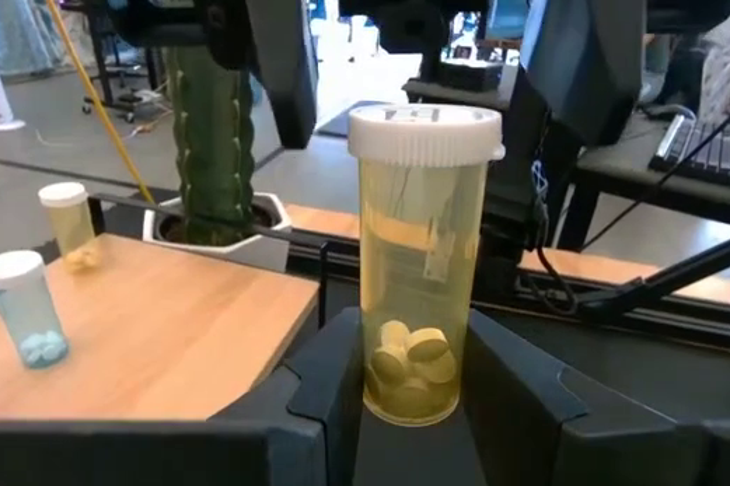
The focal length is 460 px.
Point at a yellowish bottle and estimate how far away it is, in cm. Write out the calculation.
Location: (62, 196)
Opposite edges: (59, 184), (90, 270)
Size in the image = √((90 - 59)² + (270 - 184)²) = 91 px
Actual size ≈ 6.3 cm
Distance from the camera = focal length × actual size / size in the image = 460 × 6.3 / 91 = 31.8 cm
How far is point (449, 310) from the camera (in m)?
0.091
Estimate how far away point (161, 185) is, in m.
2.738
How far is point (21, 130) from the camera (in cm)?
343.5
